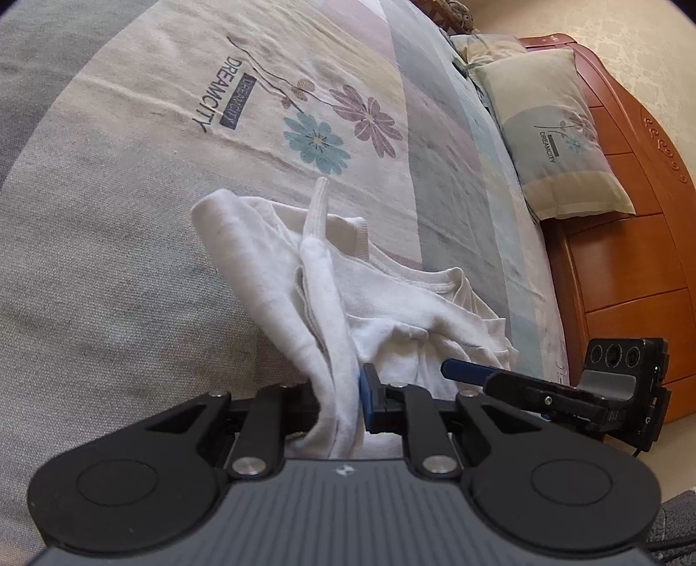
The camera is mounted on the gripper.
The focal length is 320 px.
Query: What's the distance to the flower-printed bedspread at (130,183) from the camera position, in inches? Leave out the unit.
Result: 5.7
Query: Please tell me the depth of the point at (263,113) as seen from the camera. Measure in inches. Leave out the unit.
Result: 9.0
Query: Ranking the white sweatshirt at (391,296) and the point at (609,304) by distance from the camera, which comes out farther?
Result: point at (609,304)
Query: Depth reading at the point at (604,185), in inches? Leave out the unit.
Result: 25.8
